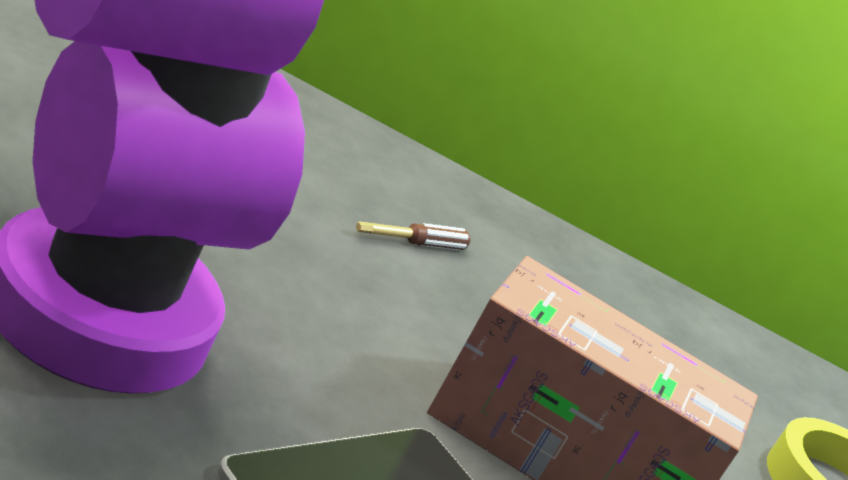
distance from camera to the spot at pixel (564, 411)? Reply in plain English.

The spot at pixel (564, 411) sits about 862 millimeters away.

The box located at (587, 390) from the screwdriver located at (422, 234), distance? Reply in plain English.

They're about 236 millimeters apart.

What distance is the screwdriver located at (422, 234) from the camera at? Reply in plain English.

Roughly 1054 millimeters.

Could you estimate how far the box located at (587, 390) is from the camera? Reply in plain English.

It's about 853 millimeters away.

